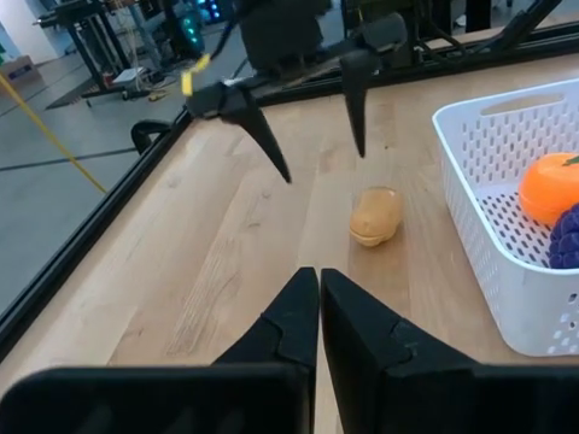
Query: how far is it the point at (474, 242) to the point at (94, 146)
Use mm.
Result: In the real scene, the point at (474, 242) and the point at (94, 146) are separated by 3533 millimetres, point to point.
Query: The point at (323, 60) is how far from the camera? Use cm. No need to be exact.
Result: The estimated depth of the point at (323, 60) from the camera is 32 centimetres.
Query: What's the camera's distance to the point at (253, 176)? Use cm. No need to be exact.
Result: The range from the camera to the point at (253, 176) is 50 centimetres.
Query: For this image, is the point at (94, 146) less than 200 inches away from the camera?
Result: Yes
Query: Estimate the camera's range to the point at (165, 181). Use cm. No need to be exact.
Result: The point at (165, 181) is at a depth of 56 centimetres.
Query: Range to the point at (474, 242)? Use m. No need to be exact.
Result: The point at (474, 242) appears at a camera distance of 0.27 metres.
